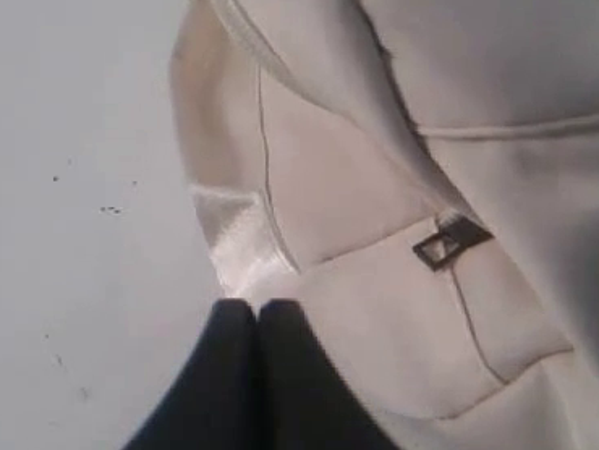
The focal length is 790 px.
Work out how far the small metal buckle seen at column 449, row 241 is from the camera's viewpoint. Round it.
That's 21 cm.

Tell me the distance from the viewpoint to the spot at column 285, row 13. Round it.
Roughly 14 cm.

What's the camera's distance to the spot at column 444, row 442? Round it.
Looks like 21 cm.

